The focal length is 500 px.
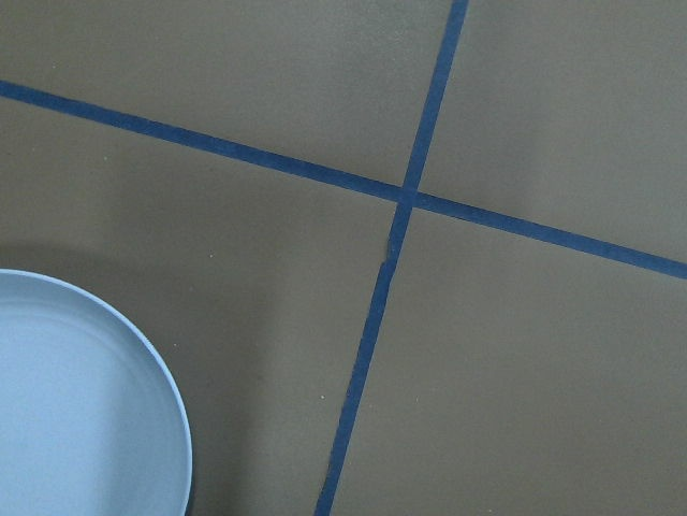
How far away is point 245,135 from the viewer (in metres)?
0.317

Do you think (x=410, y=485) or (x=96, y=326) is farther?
(x=410, y=485)

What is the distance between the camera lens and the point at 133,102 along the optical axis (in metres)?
0.313

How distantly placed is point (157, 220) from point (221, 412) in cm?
13.1

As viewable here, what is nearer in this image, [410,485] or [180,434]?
[180,434]

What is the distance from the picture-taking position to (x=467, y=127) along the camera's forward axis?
12.65 inches

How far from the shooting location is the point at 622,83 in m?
0.323

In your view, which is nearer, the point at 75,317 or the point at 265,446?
the point at 75,317

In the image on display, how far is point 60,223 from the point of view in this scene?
0.316 m

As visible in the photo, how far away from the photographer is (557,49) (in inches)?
12.63

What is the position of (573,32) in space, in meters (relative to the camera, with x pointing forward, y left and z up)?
(0.321, -0.148, 0.145)

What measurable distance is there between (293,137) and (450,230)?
118 millimetres

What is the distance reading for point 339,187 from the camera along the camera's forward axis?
32.0 cm

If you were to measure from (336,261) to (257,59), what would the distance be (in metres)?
0.138

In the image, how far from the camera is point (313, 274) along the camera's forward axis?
0.322 m

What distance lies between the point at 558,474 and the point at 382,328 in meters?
0.156

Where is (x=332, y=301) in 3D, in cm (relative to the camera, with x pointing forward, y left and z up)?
(32.4, 0.8, -2.9)

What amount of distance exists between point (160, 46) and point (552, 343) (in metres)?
0.318

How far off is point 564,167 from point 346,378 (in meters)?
0.199

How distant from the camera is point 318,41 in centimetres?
31.5

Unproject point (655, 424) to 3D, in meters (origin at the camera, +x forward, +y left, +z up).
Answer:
(0.336, -0.211, -0.114)
